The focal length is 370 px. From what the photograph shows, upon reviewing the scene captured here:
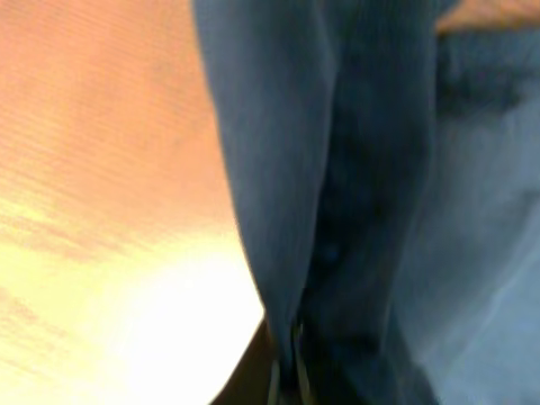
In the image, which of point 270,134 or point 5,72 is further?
point 5,72

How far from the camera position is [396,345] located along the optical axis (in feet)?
0.766

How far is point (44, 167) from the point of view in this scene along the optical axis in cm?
25.0

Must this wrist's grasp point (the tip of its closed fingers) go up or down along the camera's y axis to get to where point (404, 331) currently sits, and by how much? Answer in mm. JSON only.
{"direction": "down", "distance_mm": 51}

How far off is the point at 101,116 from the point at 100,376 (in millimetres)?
172

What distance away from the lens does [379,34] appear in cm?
23.3

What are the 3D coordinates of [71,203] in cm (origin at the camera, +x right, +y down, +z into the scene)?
(-13.2, 0.0, 24.8)

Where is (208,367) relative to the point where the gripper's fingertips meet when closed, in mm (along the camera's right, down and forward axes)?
(-43, 74, 145)

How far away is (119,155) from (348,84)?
15.8cm

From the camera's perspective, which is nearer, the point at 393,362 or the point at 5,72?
the point at 393,362

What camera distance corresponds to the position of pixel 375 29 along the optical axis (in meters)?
0.233

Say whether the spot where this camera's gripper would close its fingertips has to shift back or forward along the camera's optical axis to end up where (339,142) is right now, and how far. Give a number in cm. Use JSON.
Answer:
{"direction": "forward", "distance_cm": 13.9}

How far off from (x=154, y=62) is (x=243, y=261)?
14.6 centimetres

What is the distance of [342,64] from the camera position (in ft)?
0.769

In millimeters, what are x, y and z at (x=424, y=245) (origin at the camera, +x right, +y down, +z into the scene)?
(102, 29, 237)

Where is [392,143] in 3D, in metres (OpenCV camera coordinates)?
(0.079, -0.038, 0.234)

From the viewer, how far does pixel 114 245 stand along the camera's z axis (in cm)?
24.6

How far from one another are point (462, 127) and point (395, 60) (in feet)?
0.206

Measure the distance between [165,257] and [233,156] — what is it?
0.261ft

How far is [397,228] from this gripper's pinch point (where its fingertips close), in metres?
0.160

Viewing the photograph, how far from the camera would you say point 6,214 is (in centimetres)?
25.0

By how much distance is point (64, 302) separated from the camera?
0.246 m

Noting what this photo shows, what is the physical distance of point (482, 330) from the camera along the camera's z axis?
23.5cm

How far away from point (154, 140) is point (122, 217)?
5.6cm
